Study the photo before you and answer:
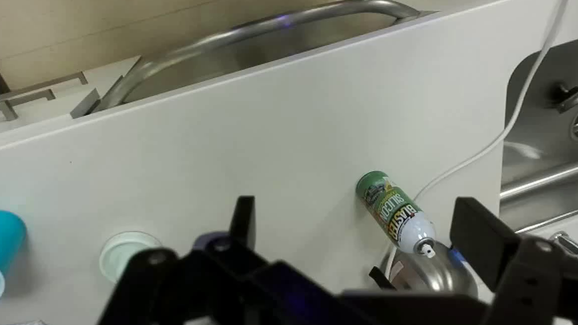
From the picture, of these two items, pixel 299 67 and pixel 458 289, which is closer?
pixel 299 67

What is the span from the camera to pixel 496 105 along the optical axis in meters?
0.657

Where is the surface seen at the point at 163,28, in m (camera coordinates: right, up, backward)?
(-0.445, 0.474, -1.297)

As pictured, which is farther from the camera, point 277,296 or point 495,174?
point 495,174

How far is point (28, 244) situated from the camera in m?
0.570

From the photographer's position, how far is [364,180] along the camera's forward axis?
648 mm

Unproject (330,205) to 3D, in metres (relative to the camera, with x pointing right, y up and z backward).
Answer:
(0.075, -0.080, -0.669)

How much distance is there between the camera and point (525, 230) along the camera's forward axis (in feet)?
2.704

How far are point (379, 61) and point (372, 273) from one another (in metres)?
0.415

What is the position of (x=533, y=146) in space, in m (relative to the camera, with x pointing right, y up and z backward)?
(0.480, 0.032, -0.727)

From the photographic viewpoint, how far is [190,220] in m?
0.616

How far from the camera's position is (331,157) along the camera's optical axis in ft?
2.046

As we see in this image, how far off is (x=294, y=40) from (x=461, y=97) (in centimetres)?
30.0

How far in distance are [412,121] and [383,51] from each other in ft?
0.454

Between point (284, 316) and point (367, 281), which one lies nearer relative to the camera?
point (284, 316)

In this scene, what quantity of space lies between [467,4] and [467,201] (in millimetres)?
545

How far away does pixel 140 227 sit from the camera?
60.0cm

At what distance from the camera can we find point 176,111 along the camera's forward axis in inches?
20.74

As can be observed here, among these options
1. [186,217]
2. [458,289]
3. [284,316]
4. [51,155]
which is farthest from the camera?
[458,289]

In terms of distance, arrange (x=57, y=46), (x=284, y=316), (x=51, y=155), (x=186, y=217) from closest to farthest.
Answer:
(x=284, y=316)
(x=51, y=155)
(x=186, y=217)
(x=57, y=46)

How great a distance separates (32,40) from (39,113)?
83.4 centimetres

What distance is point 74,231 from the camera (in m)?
0.578

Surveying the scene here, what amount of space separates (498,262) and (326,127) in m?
0.478
